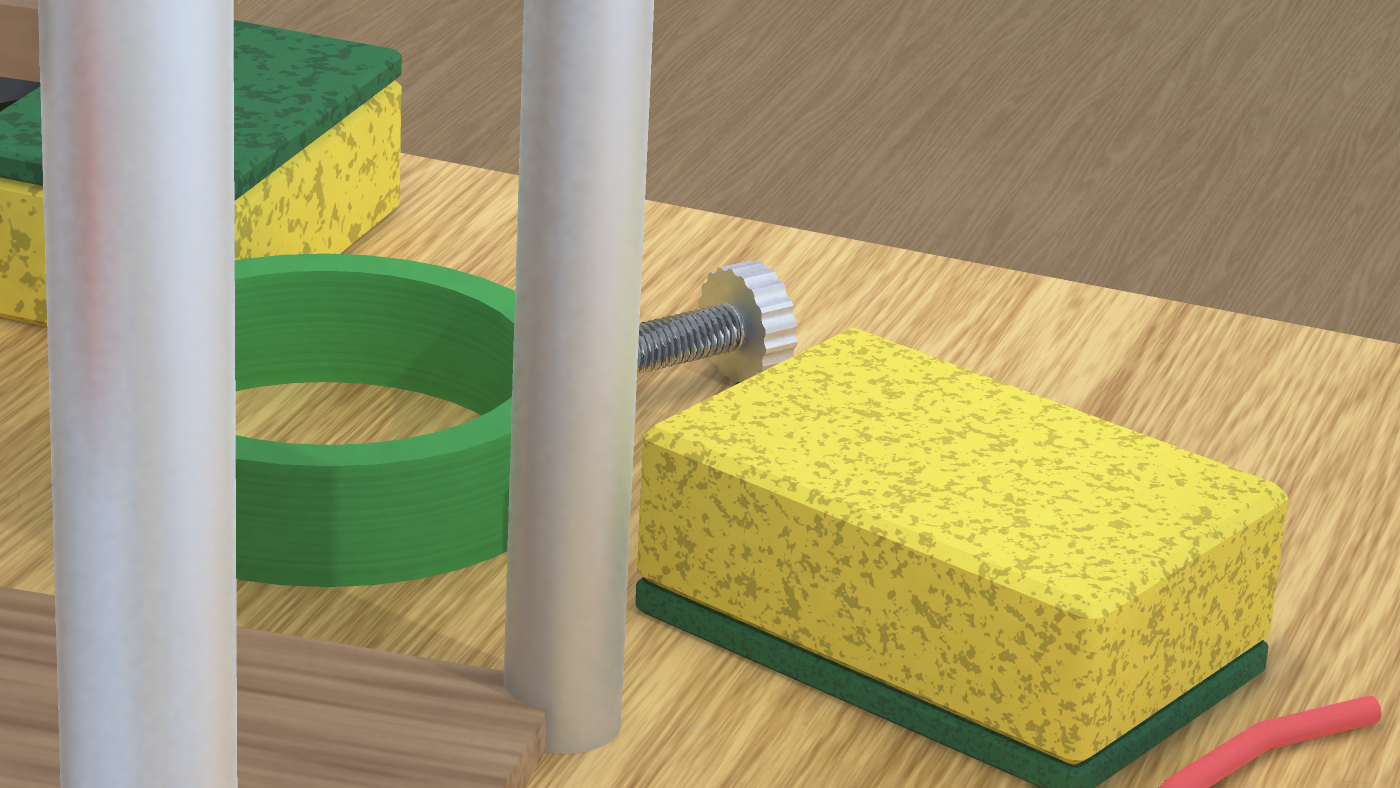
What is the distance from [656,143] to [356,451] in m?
2.632

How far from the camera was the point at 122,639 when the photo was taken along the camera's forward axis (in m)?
0.407

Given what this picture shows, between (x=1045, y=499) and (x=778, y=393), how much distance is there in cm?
5.7

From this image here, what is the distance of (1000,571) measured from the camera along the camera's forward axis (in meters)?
0.609

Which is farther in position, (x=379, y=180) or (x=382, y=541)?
(x=379, y=180)

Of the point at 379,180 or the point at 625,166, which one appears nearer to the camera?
the point at 625,166

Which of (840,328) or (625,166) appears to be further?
(840,328)

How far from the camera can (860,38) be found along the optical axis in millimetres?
3550

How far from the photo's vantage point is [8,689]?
2.012 ft

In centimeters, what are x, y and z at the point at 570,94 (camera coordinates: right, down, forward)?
(-2.0, -4.5, 56.9)

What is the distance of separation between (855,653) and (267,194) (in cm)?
18.6

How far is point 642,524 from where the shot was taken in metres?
0.656

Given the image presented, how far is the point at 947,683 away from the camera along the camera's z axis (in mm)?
622

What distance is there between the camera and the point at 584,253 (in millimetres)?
580

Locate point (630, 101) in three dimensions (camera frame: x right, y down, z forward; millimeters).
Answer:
(-11, -45, 573)

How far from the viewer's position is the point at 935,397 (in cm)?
66.5

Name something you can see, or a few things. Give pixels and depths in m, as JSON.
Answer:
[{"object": "bolt", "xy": [726, 325], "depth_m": 0.741}]

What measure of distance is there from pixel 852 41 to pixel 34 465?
2.871 meters
